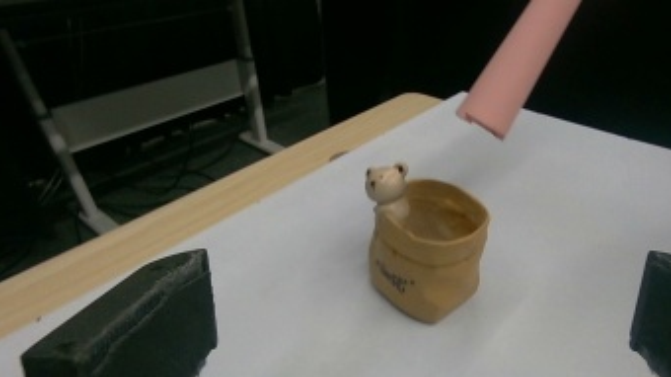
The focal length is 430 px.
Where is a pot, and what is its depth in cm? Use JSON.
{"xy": [425, 259], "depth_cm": 27.3}
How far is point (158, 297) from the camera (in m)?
0.068
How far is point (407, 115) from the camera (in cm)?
66.0
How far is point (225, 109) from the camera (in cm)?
216.1
